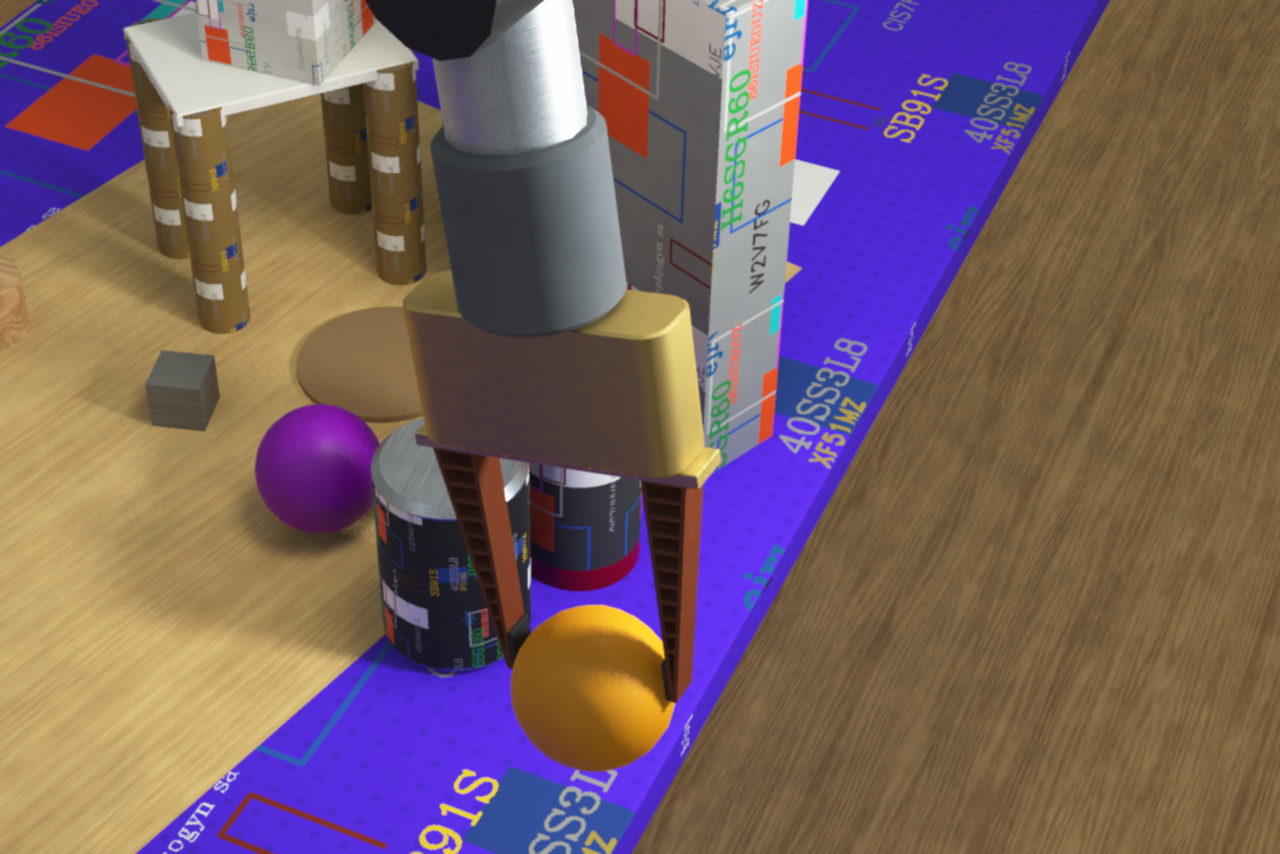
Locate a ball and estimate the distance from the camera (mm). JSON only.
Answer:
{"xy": [317, 468], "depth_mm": 1092}

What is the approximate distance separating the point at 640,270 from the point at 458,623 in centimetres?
21.4

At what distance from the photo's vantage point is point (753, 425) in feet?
3.879

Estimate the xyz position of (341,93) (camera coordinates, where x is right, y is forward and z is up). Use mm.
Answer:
(-178, 1295, 199)

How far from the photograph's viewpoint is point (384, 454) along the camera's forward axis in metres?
1.020

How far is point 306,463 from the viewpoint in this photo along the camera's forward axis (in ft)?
3.582

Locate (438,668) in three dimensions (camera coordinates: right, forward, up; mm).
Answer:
(-98, 1059, -118)

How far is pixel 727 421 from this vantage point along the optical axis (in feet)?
3.811

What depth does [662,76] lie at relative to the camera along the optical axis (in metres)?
1.040

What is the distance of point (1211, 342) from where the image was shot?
2796 mm

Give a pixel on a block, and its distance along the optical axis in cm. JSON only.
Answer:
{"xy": [182, 390], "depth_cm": 117.8}

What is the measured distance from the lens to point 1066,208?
118.74 inches

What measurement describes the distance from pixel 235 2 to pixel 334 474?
272 millimetres

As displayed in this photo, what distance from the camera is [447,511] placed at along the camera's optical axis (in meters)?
0.993

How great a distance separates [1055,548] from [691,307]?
4.853 feet

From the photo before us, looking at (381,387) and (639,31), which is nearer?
(639,31)

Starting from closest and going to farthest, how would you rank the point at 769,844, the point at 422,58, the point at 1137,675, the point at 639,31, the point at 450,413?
the point at 450,413 → the point at 639,31 → the point at 422,58 → the point at 769,844 → the point at 1137,675

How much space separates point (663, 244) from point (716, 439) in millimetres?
120

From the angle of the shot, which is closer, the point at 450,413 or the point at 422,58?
the point at 450,413
